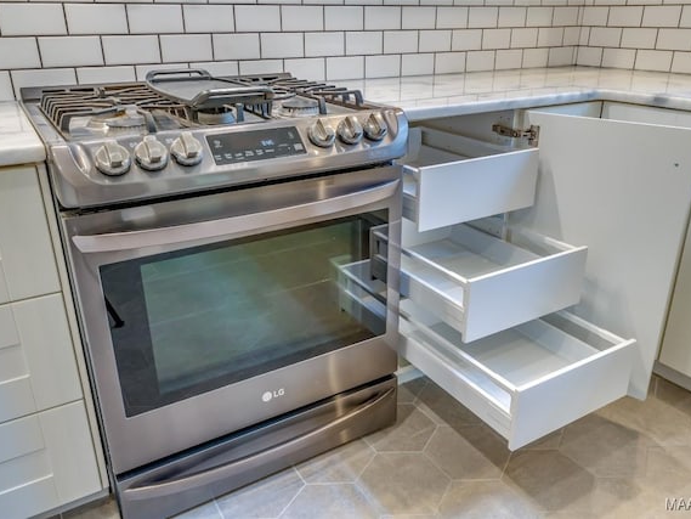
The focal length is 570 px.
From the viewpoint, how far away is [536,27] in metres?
2.29

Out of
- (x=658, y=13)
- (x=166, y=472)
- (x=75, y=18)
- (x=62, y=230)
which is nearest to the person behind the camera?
(x=62, y=230)

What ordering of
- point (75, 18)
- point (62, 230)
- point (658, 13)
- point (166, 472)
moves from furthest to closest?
point (658, 13) > point (75, 18) > point (166, 472) > point (62, 230)

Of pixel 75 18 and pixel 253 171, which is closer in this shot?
pixel 253 171

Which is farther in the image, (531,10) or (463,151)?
(531,10)

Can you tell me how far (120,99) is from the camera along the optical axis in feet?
4.36

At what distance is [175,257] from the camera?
108cm

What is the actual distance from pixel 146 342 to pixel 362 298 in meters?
0.51

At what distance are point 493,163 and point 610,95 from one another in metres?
0.50

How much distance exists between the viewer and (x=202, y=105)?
109 centimetres

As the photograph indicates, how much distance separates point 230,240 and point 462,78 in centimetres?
125

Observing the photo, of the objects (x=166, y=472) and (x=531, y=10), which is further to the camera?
(x=531, y=10)

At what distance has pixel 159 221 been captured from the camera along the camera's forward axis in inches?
40.4

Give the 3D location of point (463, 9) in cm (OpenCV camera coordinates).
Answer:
(44, -92, 208)

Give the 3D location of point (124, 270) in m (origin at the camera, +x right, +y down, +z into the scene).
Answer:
(-0.40, 0.02, 1.04)

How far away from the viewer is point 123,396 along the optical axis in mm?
1130

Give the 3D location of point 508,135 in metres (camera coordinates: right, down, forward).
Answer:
(0.46, -0.35, 1.59)

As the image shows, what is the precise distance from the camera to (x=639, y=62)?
2210mm

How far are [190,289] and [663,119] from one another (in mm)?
1329

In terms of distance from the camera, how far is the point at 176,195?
1044mm

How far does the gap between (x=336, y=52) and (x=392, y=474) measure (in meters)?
1.32

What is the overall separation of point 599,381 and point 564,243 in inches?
15.3

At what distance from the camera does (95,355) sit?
1.08m
